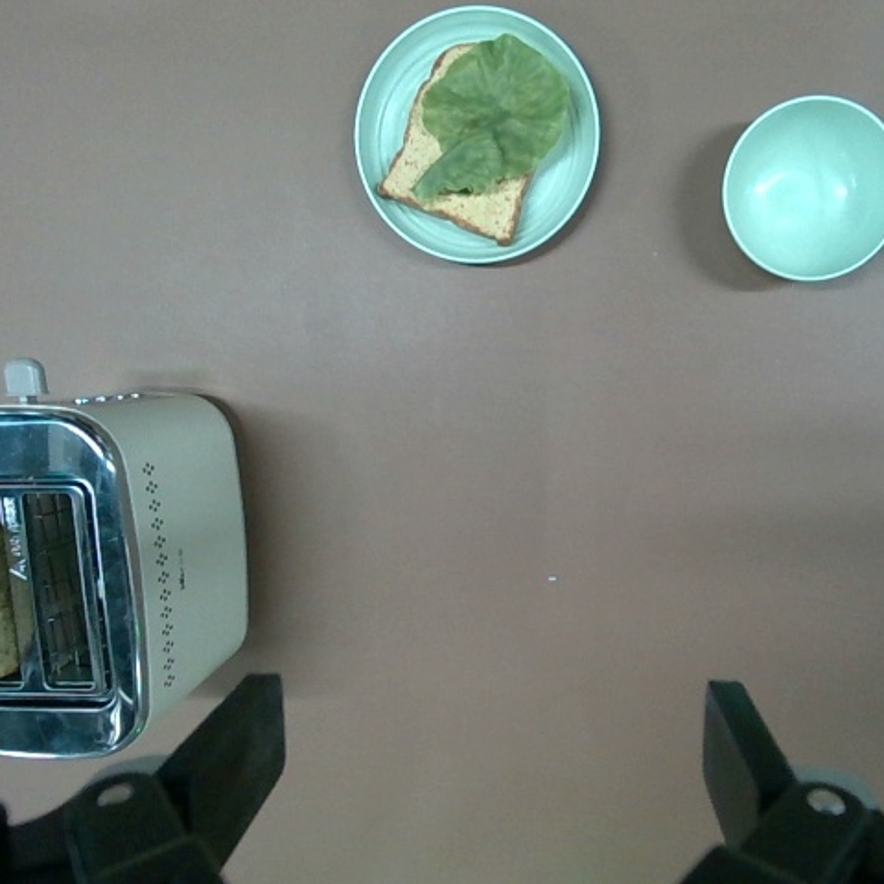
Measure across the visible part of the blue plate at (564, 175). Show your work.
Actual size ≈ 19.8 cm
Edges: (356, 134), (599, 134)
Apparent size = 599 - 356 = 243 px
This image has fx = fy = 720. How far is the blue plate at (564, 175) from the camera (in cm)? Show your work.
Distance = focal length × actual size / apparent size = 720 × 19.8 / 243 = 58.7 cm
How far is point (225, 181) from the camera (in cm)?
60.9
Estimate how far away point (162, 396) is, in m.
0.57
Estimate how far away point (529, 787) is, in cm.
66.8
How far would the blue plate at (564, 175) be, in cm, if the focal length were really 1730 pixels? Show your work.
Distance = focal length × actual size / apparent size = 1730 × 19.8 / 243 = 141.0 cm
